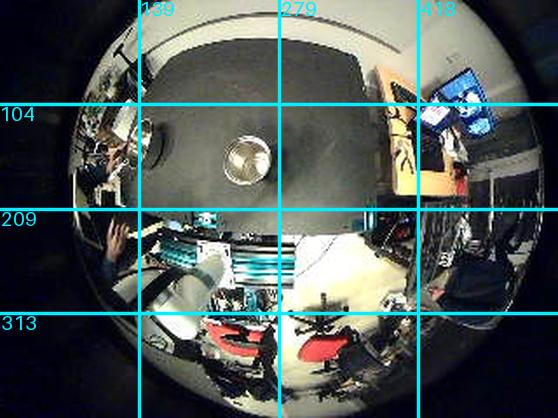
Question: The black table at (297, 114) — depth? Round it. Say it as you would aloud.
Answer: Forty-two centimetres.

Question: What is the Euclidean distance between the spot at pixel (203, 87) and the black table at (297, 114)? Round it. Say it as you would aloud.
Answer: Forty-one centimetres.

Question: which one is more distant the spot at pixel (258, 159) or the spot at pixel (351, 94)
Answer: The spot at pixel (351, 94).

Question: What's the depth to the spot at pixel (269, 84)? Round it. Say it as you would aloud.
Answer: Forty-one centimetres.

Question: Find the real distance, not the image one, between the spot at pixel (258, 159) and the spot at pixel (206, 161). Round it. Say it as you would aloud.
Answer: Nineteen centimetres.

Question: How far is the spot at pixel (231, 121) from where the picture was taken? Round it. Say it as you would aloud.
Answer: Thirty-eight centimetres.

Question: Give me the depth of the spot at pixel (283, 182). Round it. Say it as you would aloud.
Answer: Thirty-eight centimetres.

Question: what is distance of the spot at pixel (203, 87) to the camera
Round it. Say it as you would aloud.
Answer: Thirty-seven centimetres.

